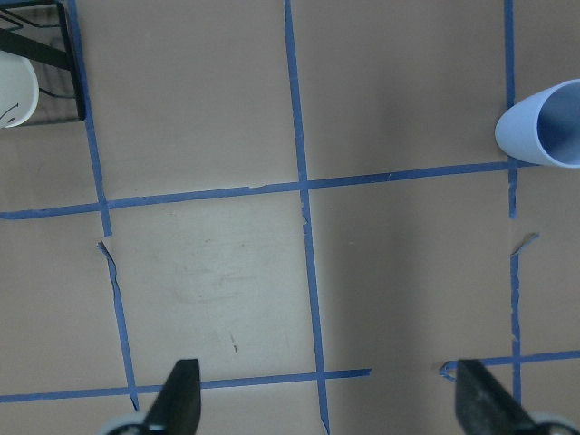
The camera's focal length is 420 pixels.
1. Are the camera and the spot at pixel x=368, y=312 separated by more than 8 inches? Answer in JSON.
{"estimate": true}
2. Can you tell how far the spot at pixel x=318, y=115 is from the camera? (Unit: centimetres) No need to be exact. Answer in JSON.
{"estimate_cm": 48}
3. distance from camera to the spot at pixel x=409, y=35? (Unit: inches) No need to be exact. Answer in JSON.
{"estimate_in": 18}
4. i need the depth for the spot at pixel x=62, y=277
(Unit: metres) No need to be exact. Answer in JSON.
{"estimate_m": 0.51}
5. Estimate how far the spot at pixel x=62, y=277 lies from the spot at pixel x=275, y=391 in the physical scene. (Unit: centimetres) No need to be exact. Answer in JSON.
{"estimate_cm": 30}
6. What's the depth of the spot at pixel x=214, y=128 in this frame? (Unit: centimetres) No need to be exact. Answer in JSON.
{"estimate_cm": 48}
